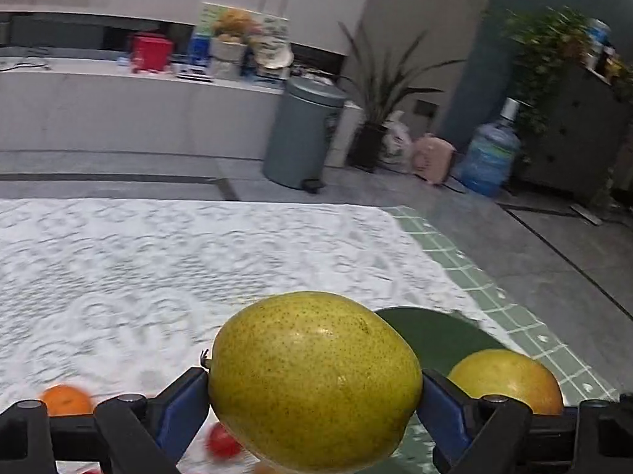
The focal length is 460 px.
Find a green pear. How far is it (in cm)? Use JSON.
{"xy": [314, 383], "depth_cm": 11.9}
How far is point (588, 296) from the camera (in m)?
1.858
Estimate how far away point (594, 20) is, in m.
2.478
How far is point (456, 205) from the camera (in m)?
2.231
